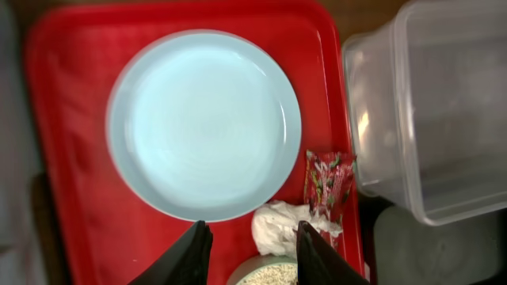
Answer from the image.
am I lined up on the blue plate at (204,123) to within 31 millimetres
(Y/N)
N
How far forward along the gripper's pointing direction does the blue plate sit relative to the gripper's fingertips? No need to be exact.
179 millimetres more.
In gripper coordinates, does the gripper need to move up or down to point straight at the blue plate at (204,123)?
Move the gripper down.
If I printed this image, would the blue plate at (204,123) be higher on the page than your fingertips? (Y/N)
Y.
